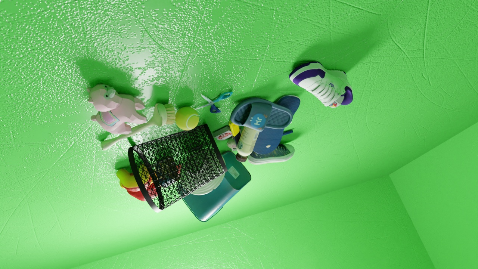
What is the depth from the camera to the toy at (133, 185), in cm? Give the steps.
Edges: (140, 164), (154, 197)
True size across the line of sight ≈ 13.2 cm
Size in the image = √((154 − 140)² + (197 − 164)²) = 36 px
Focal length ≈ 340 px
Depth = focal length × true size ÷ size in the image = 340 × 13.2 ÷ 36 = 124.7 cm
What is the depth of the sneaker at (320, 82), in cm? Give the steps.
Edges: (301, 64), (351, 102)
True size across the line of sight ≈ 18.0 cm
Size in the image = √((351 − 301)² + (102 − 64)²) = 63 px
Depth = focal length × true size ÷ size in the image = 340 × 18.0 ÷ 63 = 97.1 cm
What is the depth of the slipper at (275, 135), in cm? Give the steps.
Edges: (294, 95), (263, 154)
True size across the line of sight ≈ 22.8 cm
Size in the image = √((294 − 263)² + (154 − 95)²) = 67 px
Depth = focal length × true size ÷ size in the image = 340 × 22.8 ÷ 67 = 115.7 cm
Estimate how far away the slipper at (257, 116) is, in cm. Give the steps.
Edges: (235, 107), (290, 122)
True size across the line of sight ≈ 17.7 cm
Size in the image = √((290 − 235)² + (122 − 107)²) = 57 px
Depth = focal length × true size ÷ size in the image = 340 × 17.7 ÷ 57 = 105.6 cm
